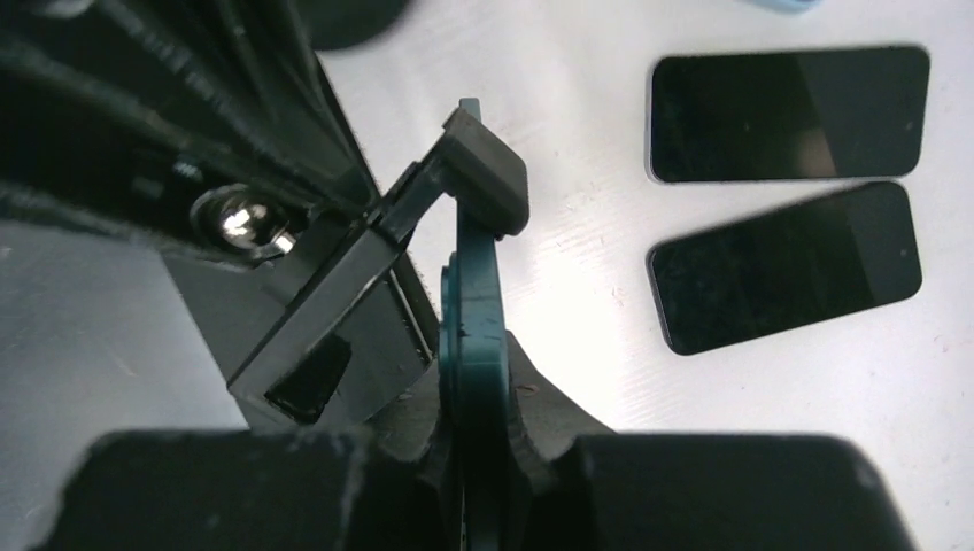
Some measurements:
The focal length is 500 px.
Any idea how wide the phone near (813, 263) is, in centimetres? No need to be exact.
7 centimetres
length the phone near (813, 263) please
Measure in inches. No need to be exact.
6 inches
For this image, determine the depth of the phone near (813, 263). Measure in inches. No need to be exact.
11 inches
